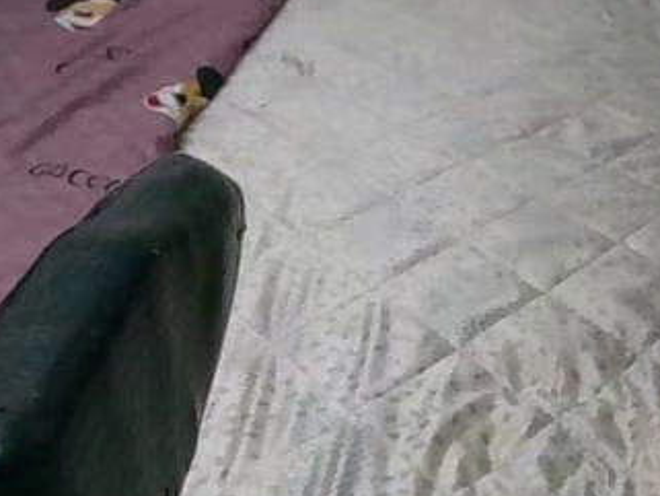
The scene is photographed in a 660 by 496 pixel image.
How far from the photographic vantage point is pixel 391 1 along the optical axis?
1204mm

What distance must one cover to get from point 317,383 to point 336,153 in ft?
1.041

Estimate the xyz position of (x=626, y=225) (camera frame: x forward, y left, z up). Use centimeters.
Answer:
(73.1, -26.8, 2.0)

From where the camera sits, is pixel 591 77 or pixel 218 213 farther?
pixel 591 77

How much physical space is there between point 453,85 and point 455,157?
161mm

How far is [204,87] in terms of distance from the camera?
0.998 meters

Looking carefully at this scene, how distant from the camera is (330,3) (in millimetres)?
1213

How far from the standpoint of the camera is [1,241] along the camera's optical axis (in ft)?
2.559

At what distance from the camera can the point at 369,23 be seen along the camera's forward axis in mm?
1141

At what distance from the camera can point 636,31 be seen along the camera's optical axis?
3.472 ft

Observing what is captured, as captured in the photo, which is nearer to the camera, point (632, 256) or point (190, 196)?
point (190, 196)

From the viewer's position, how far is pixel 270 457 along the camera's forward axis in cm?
58.2

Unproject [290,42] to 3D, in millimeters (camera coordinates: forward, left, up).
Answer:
(1109, 51, 274)

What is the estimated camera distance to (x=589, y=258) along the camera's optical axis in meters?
0.701

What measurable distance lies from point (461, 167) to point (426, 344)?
9.76 inches

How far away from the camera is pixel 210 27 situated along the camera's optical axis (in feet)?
3.580

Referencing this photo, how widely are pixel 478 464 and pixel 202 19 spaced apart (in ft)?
2.494

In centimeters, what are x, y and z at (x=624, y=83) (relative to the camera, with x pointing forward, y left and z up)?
(94.4, -34.8, 19.5)

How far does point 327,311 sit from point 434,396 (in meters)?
0.124

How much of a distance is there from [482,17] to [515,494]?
0.772 metres

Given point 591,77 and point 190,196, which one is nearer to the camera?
point 190,196

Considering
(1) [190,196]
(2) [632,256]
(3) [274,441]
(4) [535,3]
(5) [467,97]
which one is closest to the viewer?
(1) [190,196]

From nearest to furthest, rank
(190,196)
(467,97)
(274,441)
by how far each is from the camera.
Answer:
(190,196) < (274,441) < (467,97)
